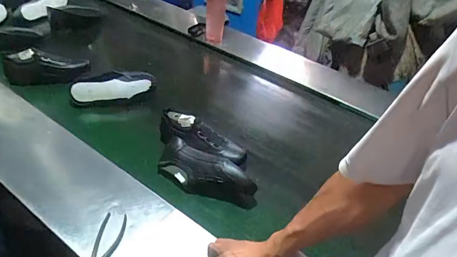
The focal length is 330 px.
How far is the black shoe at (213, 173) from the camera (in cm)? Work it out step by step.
Edges: (159, 159), (256, 202)
Physical size across the line of sight ~ 28.1 cm
Size in the image = sqrt((256 - 159)**2 + (202 - 159)**2) = 106 px
Distance from the camera = focal length * physical size / size in the image = 330 * 28.1 / 106 = 87.5 cm
